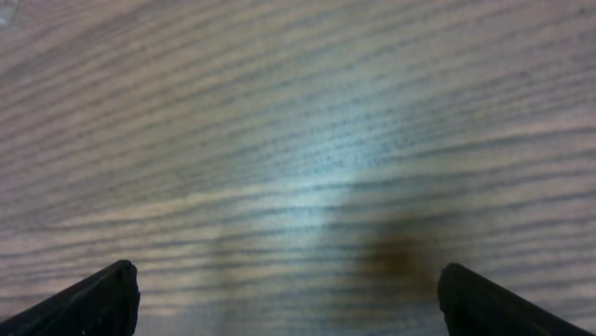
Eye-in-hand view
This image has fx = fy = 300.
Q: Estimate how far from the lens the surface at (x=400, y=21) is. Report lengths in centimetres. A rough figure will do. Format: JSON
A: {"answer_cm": 14}
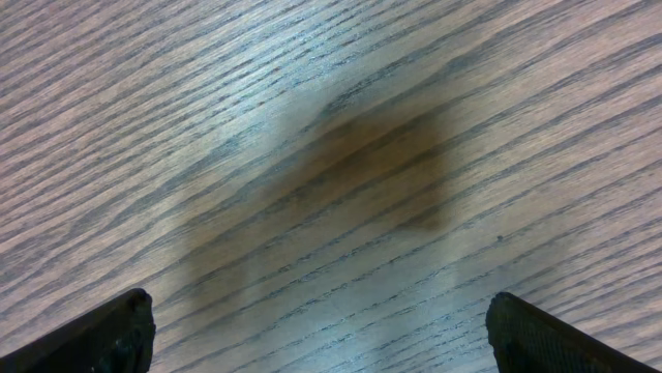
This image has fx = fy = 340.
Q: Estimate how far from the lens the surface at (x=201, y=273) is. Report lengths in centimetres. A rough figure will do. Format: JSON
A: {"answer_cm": 13}
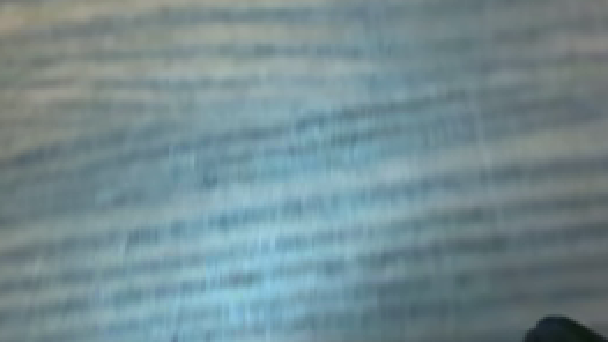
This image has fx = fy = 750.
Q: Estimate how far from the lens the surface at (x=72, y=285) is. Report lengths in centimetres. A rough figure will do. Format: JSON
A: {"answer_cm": 11}
